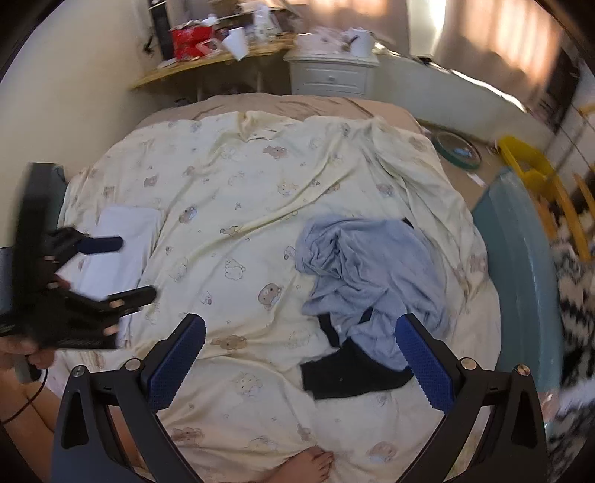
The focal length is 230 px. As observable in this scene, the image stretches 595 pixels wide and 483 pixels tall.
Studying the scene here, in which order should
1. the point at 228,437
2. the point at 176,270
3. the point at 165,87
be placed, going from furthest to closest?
1. the point at 165,87
2. the point at 176,270
3. the point at 228,437

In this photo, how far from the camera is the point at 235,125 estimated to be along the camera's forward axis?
2.177 feet

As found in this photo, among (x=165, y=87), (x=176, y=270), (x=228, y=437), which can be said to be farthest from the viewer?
(x=165, y=87)

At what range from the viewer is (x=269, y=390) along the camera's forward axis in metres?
0.374

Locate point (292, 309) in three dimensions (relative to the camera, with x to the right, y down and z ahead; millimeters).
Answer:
(-6, 120, 446)

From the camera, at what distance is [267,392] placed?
373 mm

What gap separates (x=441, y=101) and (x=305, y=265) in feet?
5.562

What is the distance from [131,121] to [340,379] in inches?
59.86

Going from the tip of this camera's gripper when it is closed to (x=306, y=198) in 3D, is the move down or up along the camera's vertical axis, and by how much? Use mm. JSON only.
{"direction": "up", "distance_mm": 159}

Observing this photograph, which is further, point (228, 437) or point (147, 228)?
point (147, 228)

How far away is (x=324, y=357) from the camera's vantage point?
393mm

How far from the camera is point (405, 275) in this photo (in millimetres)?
395

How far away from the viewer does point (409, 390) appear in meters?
0.338

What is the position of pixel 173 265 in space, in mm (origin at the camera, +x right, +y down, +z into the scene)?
(-291, 41, 494)

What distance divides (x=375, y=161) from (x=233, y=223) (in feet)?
1.380

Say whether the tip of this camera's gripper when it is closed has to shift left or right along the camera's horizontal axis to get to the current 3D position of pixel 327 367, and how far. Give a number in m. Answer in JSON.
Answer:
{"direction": "right", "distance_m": 0.057}

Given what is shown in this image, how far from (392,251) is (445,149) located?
1261 millimetres

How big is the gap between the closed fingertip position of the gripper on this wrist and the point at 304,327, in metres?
0.321

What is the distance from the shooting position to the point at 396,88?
4.003 feet

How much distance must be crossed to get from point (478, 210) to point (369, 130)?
401 mm

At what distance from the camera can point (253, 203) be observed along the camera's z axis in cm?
56.2

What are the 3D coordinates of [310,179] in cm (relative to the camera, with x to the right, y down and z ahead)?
(3.7, -18.2, 58.5)

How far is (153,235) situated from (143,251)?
1.96 inches

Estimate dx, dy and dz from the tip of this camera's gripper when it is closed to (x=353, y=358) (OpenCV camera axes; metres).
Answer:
(0.103, 0.162, 0.246)

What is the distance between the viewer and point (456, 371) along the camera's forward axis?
60 mm

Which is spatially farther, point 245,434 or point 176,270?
point 176,270
